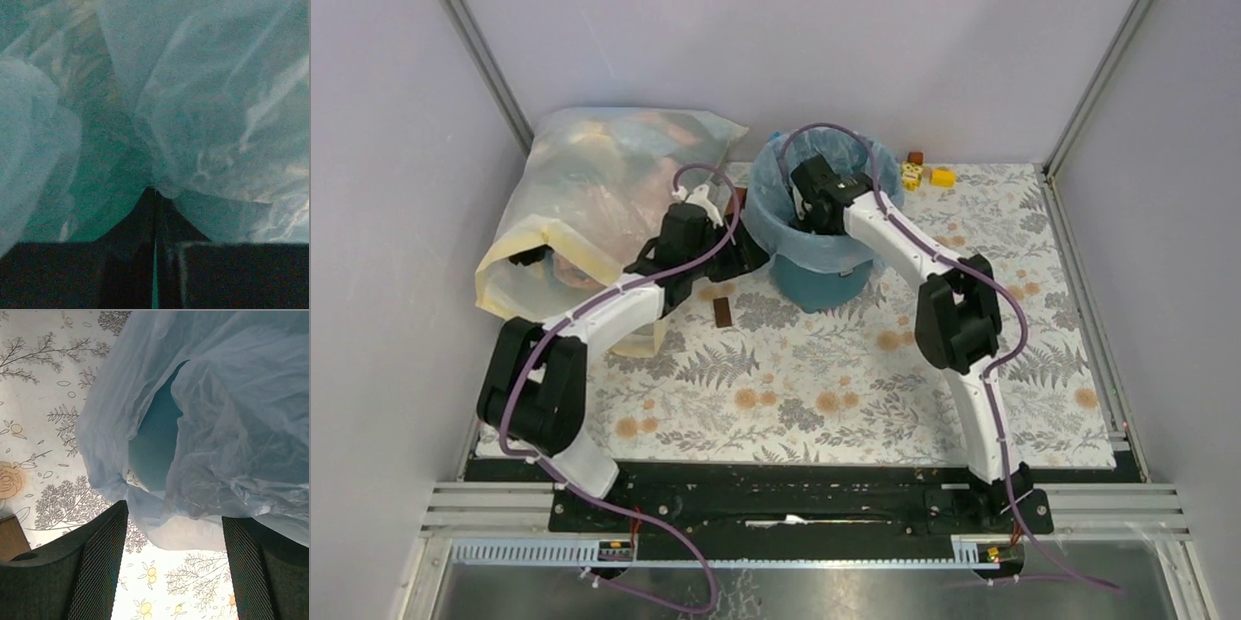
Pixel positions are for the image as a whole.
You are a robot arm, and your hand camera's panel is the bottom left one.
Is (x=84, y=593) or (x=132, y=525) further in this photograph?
(x=132, y=525)

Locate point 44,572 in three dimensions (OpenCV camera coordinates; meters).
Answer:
(-0.023, 0.022, 0.059)

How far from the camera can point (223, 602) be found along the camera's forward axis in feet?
1.117

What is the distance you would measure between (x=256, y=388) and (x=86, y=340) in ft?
0.688

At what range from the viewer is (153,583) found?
11.45 inches

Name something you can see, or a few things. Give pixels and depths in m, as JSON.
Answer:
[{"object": "trash bag", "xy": [304, 408], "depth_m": 0.094}]

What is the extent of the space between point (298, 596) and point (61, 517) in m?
0.223

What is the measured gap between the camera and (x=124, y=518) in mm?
140

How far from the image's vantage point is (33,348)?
242 millimetres

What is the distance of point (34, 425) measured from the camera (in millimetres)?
240

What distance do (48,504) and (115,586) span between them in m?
0.142

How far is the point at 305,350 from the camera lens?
0.093m

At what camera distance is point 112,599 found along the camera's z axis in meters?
0.116

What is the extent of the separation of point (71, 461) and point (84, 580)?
0.597ft

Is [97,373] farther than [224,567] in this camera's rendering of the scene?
No

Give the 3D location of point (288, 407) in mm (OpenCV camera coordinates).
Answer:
(49, -21, 97)

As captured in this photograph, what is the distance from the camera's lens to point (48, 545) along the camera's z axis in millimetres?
89

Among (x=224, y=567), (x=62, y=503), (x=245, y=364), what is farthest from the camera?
(x=224, y=567)
